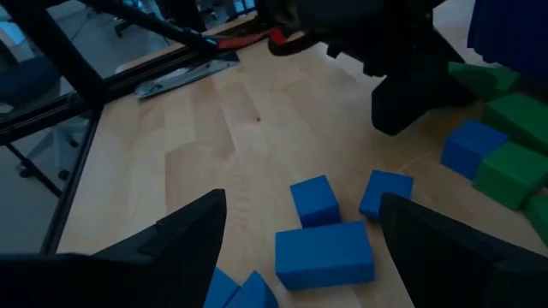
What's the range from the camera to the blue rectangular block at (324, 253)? The distance from the camera to the blue rectangular block at (324, 253) is 17.3 centimeters.
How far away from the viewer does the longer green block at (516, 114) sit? The camera depth at the longer green block at (516, 114) is 21.0 centimeters.
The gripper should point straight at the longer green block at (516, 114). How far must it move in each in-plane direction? Along its own axes, the gripper should go toward the longer green block at (516, 114) by 17.4 centimeters to the right and 1.1 centimeters up.
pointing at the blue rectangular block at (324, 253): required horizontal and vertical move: The lateral and vertical move bringing the gripper in line with the blue rectangular block at (324, 253) is 1.9 centimeters to the right and 6.3 centimeters down.
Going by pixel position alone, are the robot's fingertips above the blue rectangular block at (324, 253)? Yes.
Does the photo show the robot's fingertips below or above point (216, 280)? The robot's fingertips appear above point (216, 280) in the photo.
